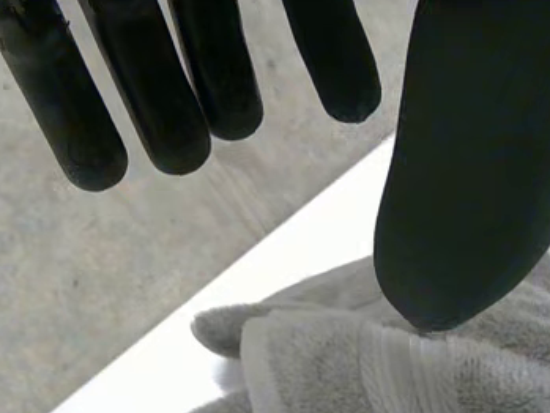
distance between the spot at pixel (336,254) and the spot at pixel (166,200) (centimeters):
22.5
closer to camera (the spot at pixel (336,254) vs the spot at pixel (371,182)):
spot at pixel (336,254)
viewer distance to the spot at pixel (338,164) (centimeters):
81.0
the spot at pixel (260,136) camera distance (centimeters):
77.1
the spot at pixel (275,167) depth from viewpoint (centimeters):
78.0
